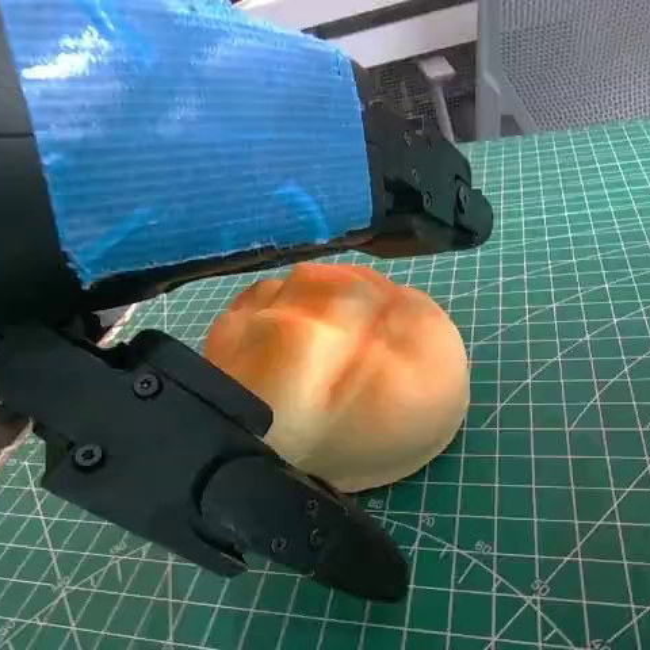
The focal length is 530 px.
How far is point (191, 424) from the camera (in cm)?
8.1
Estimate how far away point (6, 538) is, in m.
0.162
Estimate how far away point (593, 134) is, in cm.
29.7
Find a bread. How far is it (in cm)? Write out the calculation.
Pixel: (352, 355)
Edges: (286, 278), (419, 467)
Size in the image = √((419 − 286)² + (467 − 278)²) = 231 px
True size ≈ 6.4 cm
Depth = focal length × true size / size in the image = 530 × 6.4 / 231 = 14.7 cm
